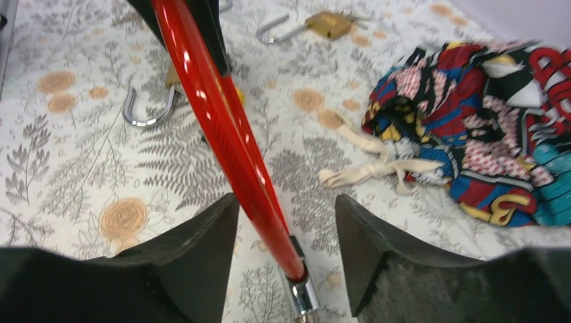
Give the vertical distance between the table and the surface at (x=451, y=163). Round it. 4cm
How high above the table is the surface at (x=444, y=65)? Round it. 8cm
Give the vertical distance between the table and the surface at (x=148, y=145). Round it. 0cm
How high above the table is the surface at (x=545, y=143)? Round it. 5cm
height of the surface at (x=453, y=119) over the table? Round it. 4cm
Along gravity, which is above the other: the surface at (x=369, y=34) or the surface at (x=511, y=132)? The surface at (x=511, y=132)
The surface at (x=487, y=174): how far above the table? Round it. 4cm
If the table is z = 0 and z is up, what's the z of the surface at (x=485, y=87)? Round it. 8cm
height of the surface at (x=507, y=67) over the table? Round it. 10cm
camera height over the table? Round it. 25cm
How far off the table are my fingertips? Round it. 12cm
